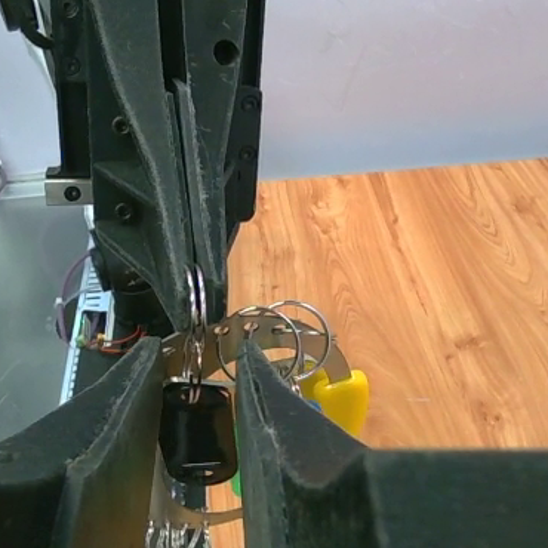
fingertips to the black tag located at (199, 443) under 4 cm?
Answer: Yes
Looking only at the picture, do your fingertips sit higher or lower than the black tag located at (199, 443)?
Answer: Higher
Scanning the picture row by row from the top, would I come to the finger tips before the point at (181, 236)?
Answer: No
